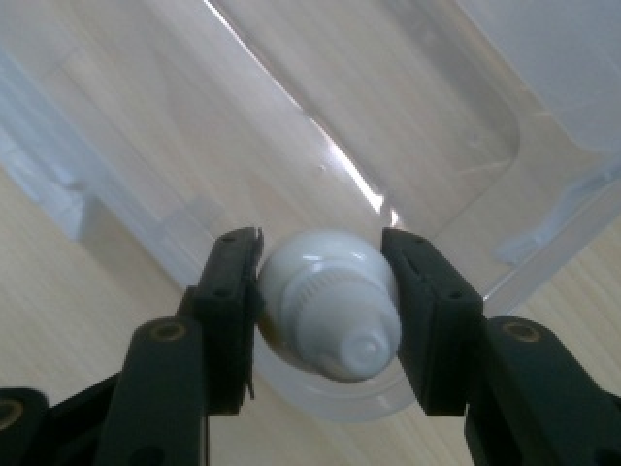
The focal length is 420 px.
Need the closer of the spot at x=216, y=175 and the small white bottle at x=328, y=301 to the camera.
small white bottle at x=328, y=301
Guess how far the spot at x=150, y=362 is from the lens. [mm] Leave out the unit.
61
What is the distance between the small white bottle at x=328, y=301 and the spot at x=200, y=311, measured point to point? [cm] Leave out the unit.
2.3
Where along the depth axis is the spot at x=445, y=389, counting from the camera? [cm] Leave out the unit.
7.9
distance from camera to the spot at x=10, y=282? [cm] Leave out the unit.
22.1
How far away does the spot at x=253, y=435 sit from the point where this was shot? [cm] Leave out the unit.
23.9
